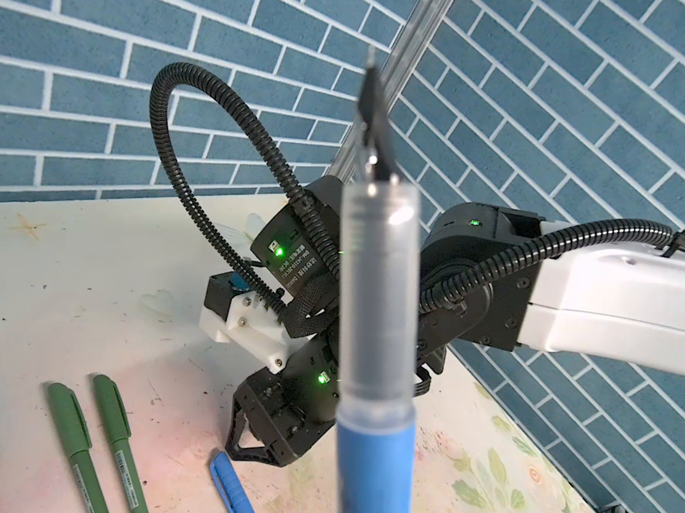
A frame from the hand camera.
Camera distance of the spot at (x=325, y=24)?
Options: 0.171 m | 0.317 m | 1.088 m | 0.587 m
0.587 m
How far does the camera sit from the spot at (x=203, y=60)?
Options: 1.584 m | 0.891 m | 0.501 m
0.501 m
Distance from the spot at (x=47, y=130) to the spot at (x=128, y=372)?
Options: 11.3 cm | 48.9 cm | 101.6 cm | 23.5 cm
23.5 cm
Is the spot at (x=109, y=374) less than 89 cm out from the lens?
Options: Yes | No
Yes
